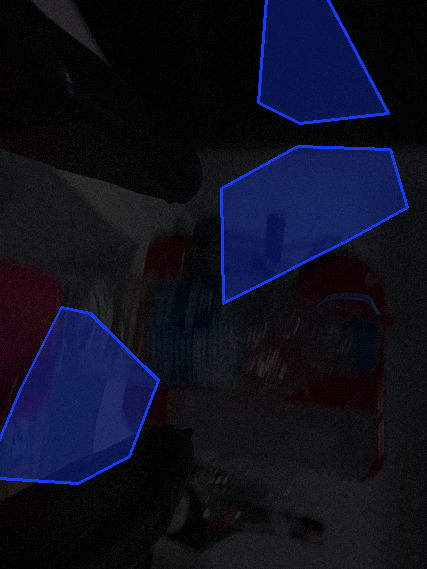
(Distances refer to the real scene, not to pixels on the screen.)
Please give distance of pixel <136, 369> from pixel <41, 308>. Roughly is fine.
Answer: roughly 2 in
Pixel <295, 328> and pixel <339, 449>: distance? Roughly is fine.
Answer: roughly 9 in
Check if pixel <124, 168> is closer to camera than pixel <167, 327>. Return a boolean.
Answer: true
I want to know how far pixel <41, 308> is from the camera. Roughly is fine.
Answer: roughly 6 in
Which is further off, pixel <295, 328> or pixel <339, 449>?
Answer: pixel <339, 449>
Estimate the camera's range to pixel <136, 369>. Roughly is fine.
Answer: roughly 7 in
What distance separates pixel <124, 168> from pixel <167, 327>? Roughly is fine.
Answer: roughly 4 in
